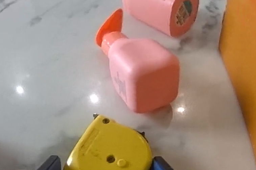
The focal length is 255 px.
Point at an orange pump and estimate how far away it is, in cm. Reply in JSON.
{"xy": [141, 74], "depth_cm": 17.4}
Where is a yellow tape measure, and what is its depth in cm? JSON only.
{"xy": [111, 165], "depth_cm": 13.5}
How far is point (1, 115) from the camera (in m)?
0.21
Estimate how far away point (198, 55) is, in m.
0.24
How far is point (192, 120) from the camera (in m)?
0.19
